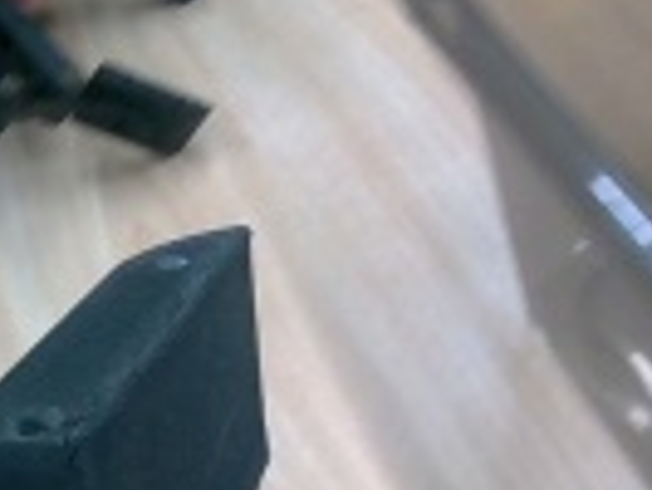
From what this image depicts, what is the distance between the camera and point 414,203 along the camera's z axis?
0.351 meters

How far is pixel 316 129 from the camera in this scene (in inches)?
15.00

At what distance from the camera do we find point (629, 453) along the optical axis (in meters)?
0.278

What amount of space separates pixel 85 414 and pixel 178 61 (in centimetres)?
35.8

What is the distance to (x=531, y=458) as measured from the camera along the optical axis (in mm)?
284

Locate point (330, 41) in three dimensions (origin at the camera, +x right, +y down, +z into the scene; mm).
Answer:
(4, -77, 410)

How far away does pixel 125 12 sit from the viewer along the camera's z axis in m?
0.445

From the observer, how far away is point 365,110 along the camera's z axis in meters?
0.383

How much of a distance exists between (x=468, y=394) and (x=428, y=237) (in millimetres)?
60

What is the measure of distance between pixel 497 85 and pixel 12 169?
0.812 feet

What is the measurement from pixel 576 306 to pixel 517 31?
7.1cm

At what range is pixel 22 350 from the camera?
34.6 centimetres

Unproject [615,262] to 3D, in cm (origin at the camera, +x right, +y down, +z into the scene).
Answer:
(4.6, 0.3, 16.5)

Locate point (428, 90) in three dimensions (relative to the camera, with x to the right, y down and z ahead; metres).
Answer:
(0.038, -0.055, 0.383)

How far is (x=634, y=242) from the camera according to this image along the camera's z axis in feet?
0.535

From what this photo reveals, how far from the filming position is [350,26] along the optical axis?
0.414m
